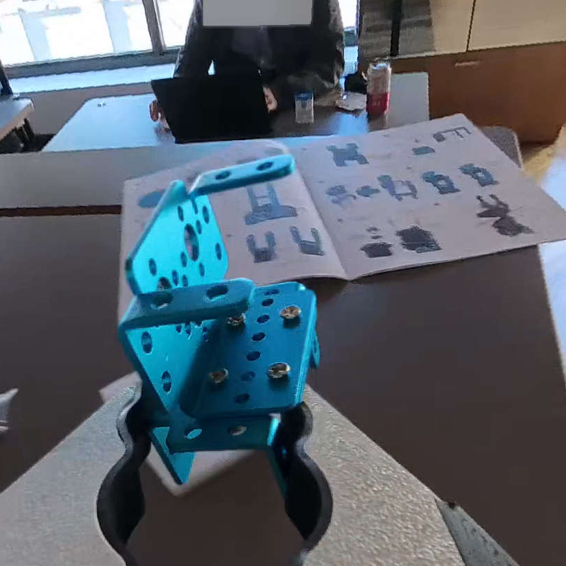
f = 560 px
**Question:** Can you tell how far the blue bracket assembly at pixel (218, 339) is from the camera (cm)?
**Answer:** 12.2 centimeters.

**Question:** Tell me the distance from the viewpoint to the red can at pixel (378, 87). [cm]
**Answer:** The red can at pixel (378, 87) sits about 184.5 centimeters away.

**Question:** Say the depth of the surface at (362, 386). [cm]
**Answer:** About 40.5 centimeters from the camera.

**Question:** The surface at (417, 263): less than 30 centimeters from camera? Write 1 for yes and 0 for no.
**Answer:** 0

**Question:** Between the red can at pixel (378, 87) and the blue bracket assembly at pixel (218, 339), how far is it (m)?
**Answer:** The distance is about 1.817 meters.

